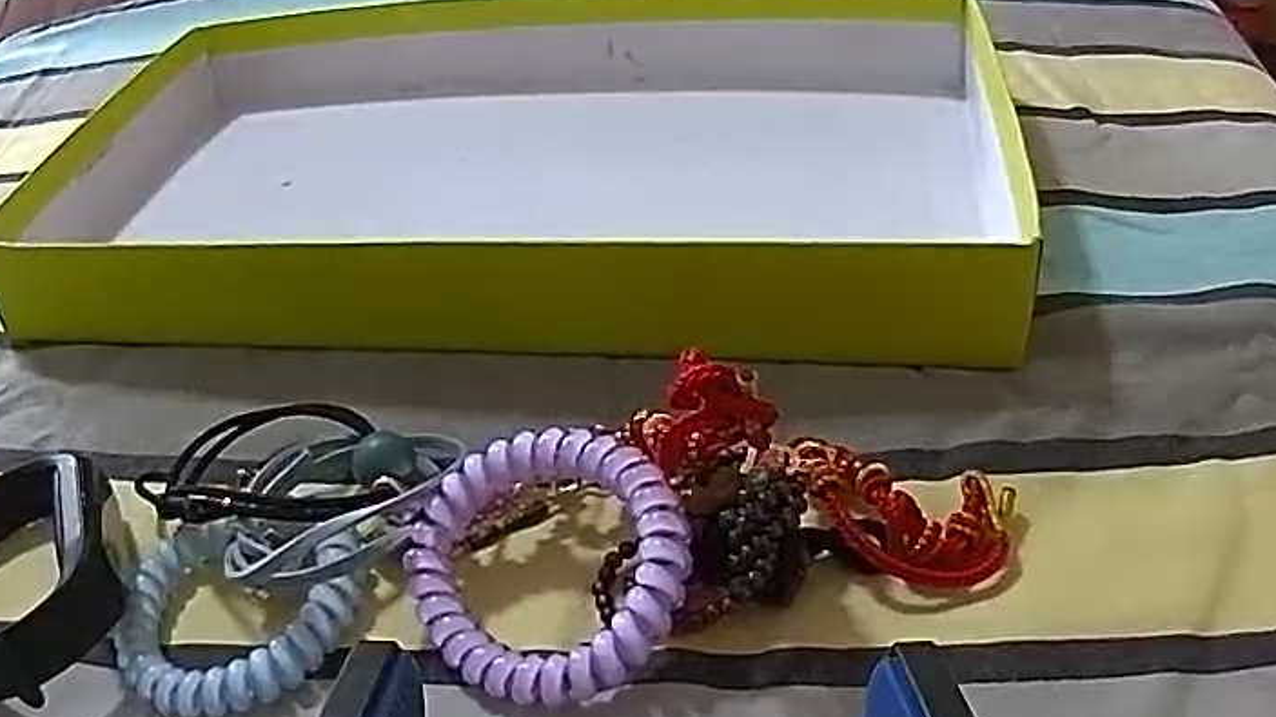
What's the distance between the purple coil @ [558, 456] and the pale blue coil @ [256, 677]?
70 mm
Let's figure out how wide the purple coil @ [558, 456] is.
52 mm
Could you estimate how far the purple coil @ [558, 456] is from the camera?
207 mm
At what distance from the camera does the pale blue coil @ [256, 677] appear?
191 mm
